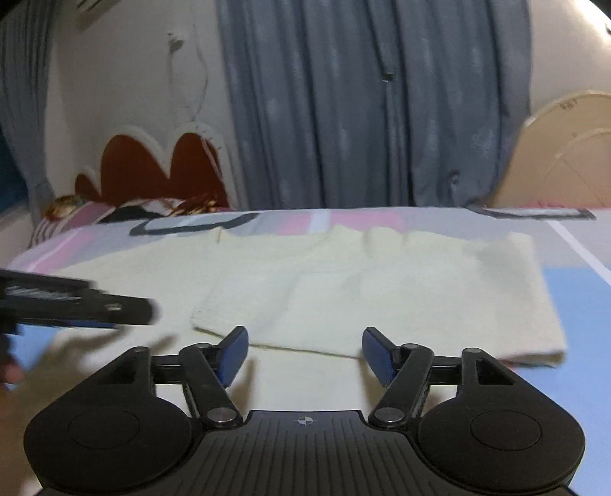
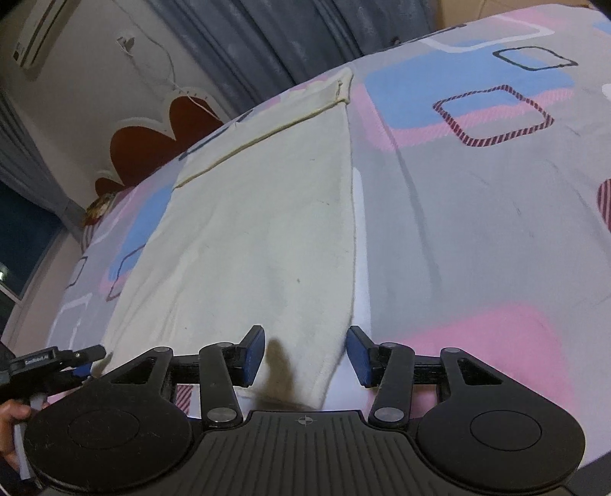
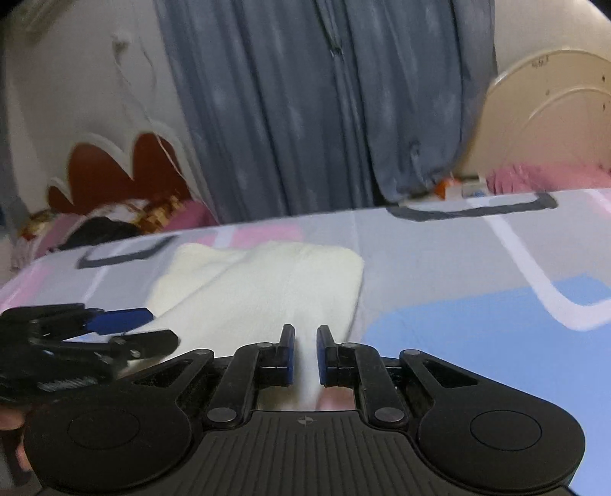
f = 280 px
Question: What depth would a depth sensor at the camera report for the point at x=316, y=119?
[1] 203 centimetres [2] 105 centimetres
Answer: [2]

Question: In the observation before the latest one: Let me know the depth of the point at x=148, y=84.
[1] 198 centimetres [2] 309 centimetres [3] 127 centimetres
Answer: [3]

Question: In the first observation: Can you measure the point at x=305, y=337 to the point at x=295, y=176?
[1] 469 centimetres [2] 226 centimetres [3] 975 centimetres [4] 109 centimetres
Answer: [4]

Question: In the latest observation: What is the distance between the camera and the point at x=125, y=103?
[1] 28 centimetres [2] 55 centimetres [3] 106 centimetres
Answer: [3]

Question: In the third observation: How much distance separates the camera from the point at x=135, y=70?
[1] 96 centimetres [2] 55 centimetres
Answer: [1]

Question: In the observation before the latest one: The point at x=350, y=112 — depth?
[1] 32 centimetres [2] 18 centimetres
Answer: [1]

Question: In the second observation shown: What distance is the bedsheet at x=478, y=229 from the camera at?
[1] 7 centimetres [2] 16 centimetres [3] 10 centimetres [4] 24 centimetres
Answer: [2]

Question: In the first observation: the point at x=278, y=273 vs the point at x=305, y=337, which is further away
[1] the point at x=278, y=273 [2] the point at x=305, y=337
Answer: [1]

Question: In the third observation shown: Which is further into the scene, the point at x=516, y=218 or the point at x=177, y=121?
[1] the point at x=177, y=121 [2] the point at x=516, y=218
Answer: [1]

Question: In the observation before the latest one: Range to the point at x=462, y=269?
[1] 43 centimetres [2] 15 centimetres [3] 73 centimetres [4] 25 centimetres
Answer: [2]

